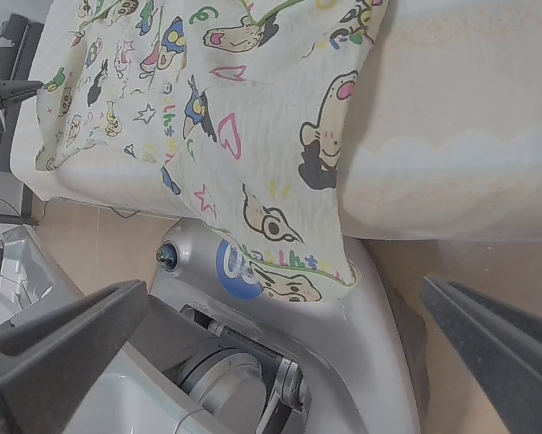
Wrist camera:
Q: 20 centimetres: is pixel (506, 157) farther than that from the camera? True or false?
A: false
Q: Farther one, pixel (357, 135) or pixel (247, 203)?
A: pixel (247, 203)
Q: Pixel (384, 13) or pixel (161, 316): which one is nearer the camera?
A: pixel (384, 13)
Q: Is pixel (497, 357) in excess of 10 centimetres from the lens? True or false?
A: false
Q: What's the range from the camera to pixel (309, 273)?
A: 17.8 centimetres
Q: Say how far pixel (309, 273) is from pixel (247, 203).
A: 5.6 centimetres
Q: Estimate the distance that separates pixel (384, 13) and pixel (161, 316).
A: 38.1 centimetres
